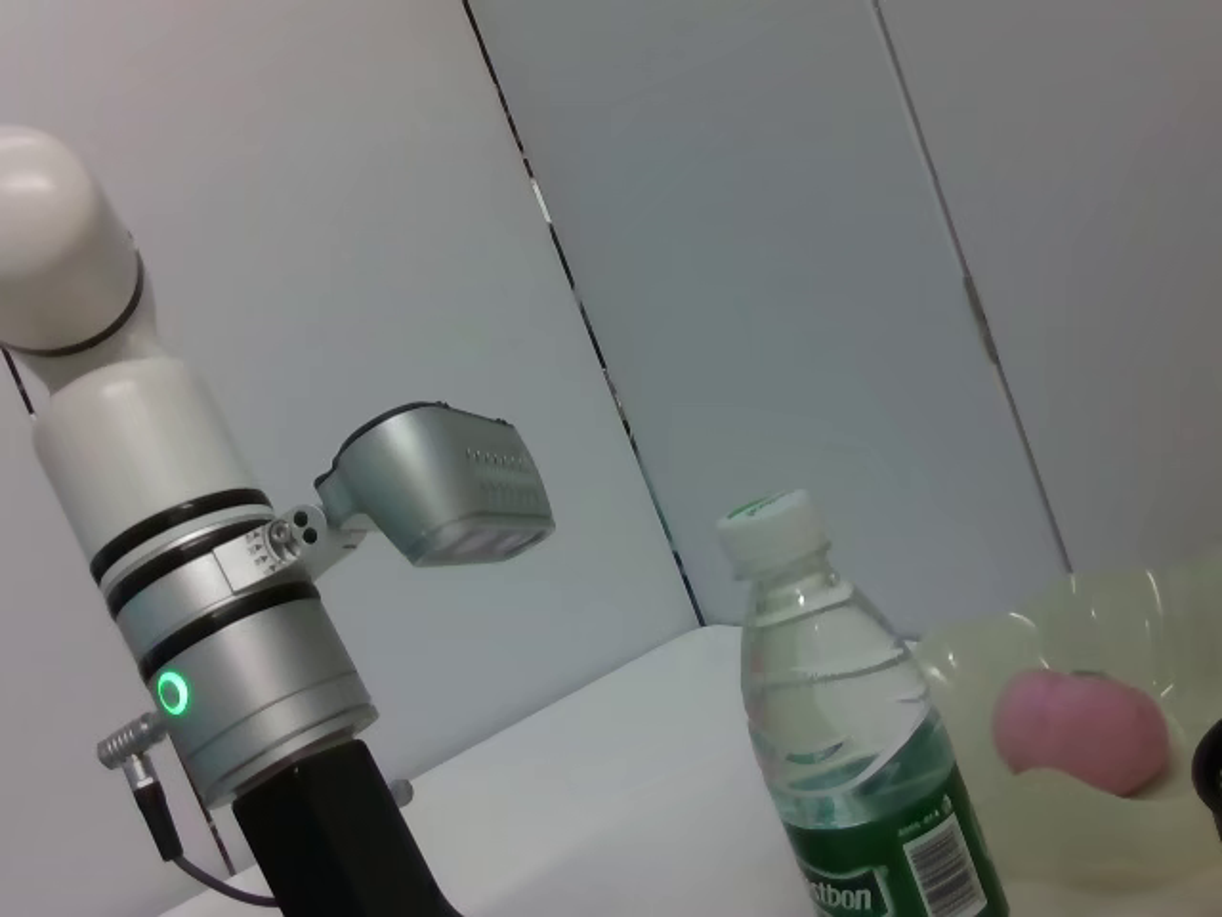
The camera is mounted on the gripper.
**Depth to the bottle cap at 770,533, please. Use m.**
0.356 meters

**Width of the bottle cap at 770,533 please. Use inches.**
0.9 inches

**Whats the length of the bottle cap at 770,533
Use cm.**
3.1 centimeters

